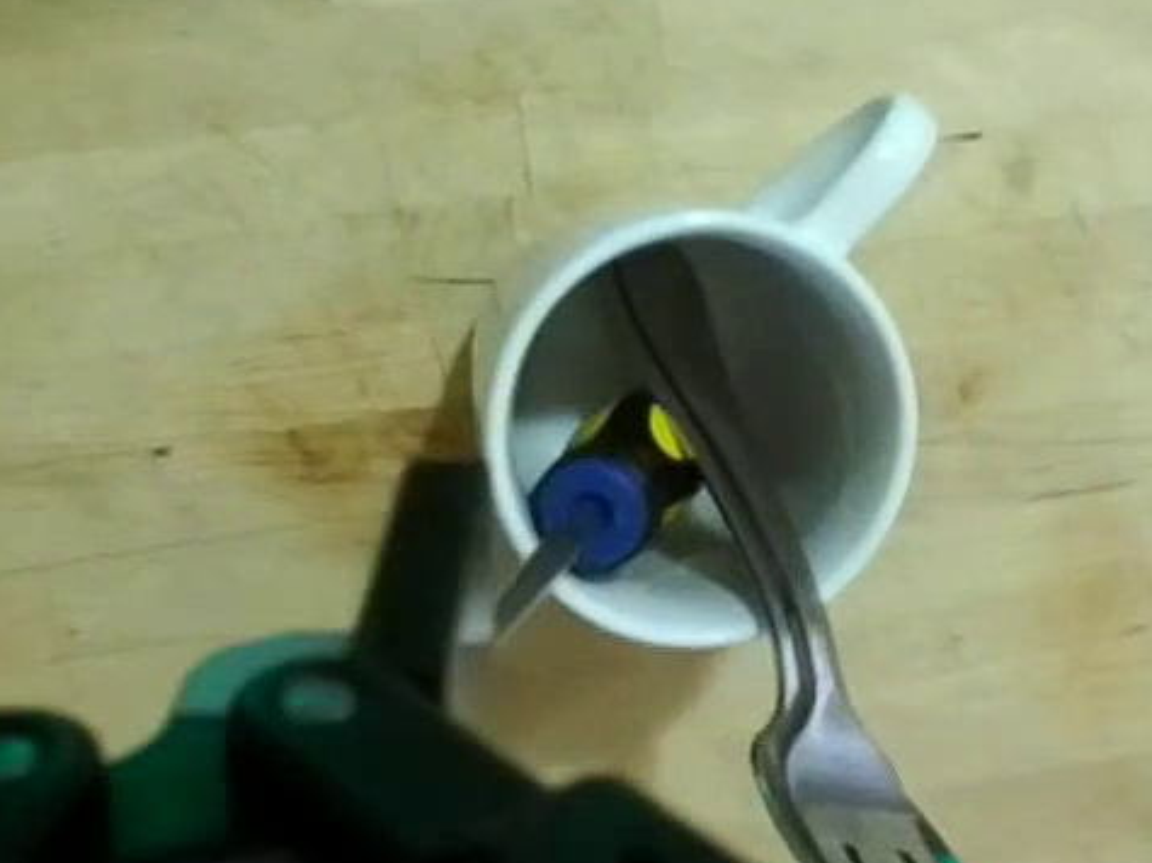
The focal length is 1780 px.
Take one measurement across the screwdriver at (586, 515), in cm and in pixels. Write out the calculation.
True span ≈ 5.4 cm
Endpoints: (493, 618), (671, 423)
Span in pixels = √((671 − 493)² + (618 − 423)²) = 264 px
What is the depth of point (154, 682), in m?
0.419
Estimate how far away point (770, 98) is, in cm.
42.2
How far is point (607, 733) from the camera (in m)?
0.437
